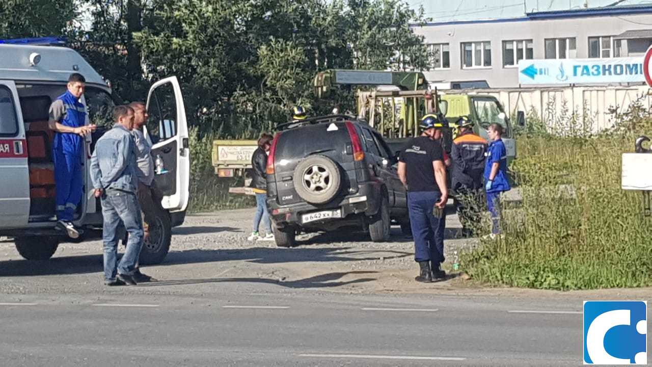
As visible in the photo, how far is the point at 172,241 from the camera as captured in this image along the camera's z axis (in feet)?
60.7

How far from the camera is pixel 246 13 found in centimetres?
2906

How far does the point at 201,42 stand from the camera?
2895 centimetres

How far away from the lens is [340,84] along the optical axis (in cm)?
2734

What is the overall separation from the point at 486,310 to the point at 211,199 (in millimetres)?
16344

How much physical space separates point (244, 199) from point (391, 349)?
18.9m

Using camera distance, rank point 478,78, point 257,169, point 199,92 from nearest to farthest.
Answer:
1. point 257,169
2. point 199,92
3. point 478,78

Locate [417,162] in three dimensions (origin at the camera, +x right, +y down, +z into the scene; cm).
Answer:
(105, -24, 1309)

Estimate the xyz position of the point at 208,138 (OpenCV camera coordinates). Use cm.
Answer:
(-289, -110, 2802)

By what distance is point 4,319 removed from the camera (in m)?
10.0

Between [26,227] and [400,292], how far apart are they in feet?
14.7

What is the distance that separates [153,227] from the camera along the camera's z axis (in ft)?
47.3

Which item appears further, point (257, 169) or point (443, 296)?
point (257, 169)

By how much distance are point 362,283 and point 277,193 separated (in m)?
4.39

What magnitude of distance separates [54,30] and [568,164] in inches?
706

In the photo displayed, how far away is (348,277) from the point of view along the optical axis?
13594 mm

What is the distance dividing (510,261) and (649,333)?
3908 millimetres

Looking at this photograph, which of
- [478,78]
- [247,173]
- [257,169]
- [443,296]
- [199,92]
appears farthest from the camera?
[478,78]

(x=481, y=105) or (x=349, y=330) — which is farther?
(x=481, y=105)

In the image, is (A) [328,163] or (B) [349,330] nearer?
(B) [349,330]

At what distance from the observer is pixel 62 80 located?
1377 cm

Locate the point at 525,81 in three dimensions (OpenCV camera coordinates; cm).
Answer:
(982, -503, 5609)

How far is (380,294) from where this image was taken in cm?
1206
